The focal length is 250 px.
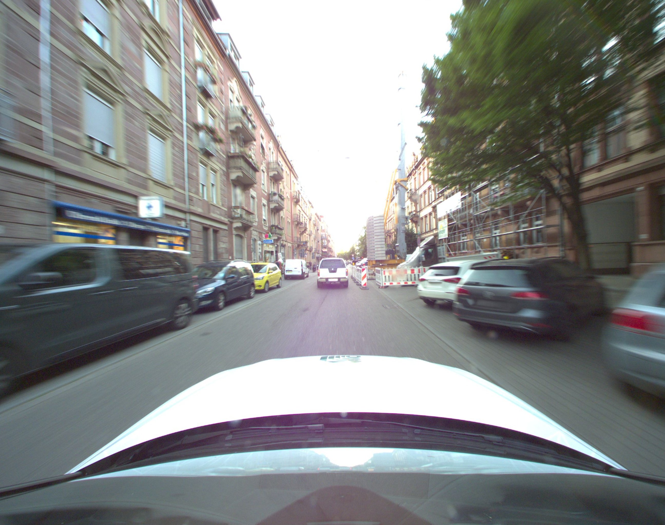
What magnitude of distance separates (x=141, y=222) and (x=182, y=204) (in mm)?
2880

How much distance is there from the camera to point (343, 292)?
40.4ft

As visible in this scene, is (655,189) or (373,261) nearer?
(655,189)

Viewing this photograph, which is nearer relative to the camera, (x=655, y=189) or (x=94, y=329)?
(x=94, y=329)

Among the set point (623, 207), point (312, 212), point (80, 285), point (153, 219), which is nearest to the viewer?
point (80, 285)

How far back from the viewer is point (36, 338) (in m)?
3.01

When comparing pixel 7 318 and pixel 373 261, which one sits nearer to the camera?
pixel 7 318

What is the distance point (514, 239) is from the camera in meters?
17.5

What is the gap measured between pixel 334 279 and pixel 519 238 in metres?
13.3

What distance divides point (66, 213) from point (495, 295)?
10856 mm

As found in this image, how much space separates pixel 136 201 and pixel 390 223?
59.8 meters

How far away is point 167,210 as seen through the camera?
1110 centimetres

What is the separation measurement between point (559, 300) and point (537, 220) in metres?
15.0

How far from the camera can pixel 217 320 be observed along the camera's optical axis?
670 cm

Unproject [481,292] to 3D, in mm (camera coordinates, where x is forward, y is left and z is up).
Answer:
(4608, -2672, -583)

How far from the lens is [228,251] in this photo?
16.7 meters

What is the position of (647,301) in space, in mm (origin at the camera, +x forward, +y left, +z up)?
(2282, -2847, -369)

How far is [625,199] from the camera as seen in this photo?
1237cm

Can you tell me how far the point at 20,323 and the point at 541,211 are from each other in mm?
19834

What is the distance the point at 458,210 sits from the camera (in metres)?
26.2

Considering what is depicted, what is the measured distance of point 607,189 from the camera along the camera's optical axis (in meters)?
11.3

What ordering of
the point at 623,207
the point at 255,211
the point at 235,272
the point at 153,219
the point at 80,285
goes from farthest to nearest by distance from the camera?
the point at 255,211
the point at 623,207
the point at 153,219
the point at 235,272
the point at 80,285

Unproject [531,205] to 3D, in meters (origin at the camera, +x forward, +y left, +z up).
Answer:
(14.68, -11.45, 3.24)
